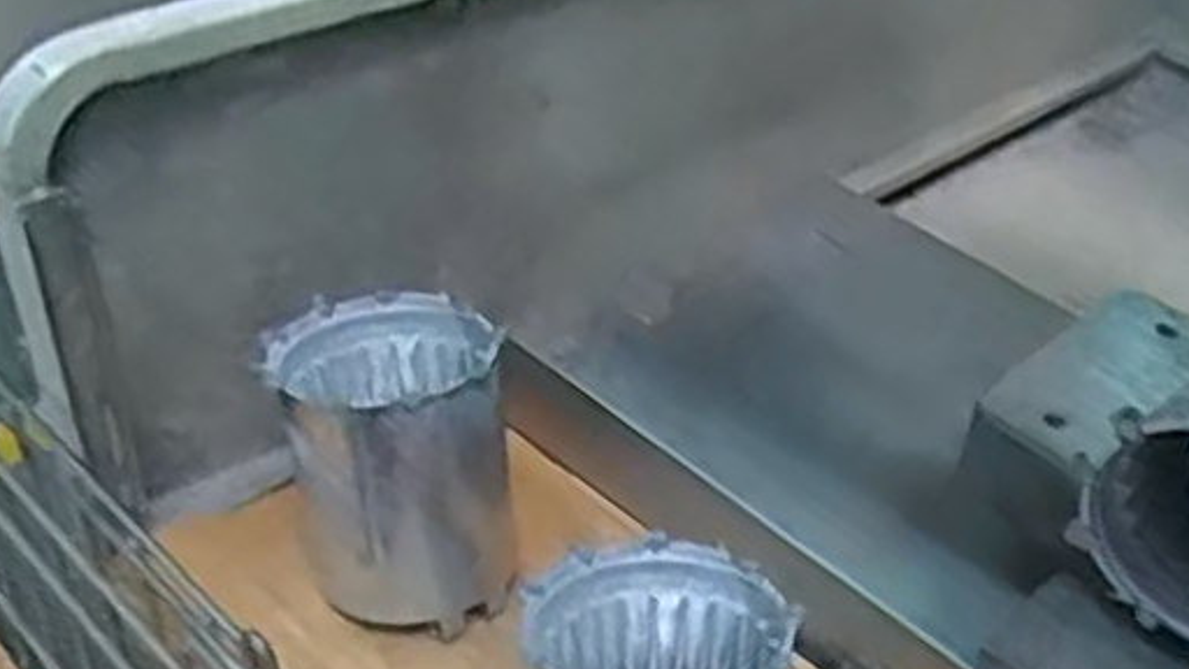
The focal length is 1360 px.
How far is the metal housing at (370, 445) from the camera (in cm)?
59.4
